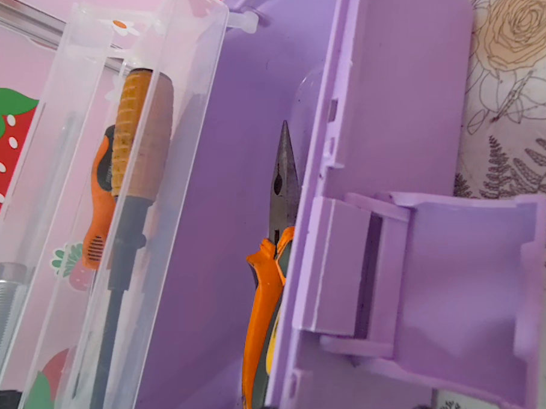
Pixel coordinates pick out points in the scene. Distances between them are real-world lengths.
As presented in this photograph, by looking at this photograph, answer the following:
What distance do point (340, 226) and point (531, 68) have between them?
10.3 cm

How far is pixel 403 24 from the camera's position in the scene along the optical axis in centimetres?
12.2

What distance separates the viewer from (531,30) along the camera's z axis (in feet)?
0.454

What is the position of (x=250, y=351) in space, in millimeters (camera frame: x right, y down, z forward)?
(-8, 56, 169)

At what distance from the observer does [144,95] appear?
0.608 feet

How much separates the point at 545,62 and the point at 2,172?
28.81 inches

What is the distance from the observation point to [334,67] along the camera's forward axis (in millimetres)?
108

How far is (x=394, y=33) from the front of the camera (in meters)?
0.119

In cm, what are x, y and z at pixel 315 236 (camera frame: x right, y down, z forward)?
(1.0, 0.7, 9.4)

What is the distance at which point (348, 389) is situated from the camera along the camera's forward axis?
103 mm

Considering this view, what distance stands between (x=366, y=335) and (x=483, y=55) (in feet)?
0.407

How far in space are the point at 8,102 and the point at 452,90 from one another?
70.6 centimetres

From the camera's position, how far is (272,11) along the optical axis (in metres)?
0.198

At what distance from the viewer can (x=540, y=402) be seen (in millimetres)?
109

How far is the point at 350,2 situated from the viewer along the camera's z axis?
0.109 meters

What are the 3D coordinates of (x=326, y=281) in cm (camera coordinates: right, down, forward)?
(1.3, 1.7, 9.3)
